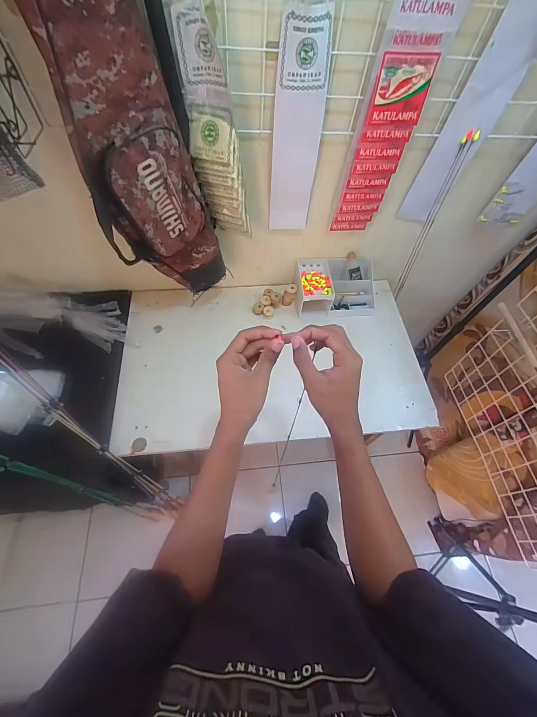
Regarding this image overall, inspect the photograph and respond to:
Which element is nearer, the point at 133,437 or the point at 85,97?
the point at 85,97

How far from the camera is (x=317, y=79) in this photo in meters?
0.511

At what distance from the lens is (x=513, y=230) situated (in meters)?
0.843

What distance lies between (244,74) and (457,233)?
670mm

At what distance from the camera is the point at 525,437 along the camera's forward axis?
32.59 inches

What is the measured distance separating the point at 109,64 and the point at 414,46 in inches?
18.67

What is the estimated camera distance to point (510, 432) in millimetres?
866

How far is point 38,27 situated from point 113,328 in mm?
563

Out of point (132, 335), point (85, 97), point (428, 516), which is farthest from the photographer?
point (428, 516)

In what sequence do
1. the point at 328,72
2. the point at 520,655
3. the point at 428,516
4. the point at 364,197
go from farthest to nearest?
the point at 428,516 → the point at 364,197 → the point at 328,72 → the point at 520,655

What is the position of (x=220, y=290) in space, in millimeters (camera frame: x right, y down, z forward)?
(-151, -211, 946)

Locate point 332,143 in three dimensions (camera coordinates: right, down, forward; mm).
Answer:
(134, -449, 633)

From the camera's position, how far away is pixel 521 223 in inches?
32.39

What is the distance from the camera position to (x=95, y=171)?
1.640ft

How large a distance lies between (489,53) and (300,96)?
32.1 cm

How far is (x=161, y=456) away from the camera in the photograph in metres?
0.966

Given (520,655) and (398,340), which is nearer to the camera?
(520,655)

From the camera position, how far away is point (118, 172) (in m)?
0.486

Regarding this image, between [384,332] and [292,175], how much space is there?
1.616ft

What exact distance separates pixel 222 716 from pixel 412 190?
89.8 centimetres

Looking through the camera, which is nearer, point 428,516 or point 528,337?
point 528,337

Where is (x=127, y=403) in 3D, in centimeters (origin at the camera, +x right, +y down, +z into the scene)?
(-35.4, 11.2, 76.0)

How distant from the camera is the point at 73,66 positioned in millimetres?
402
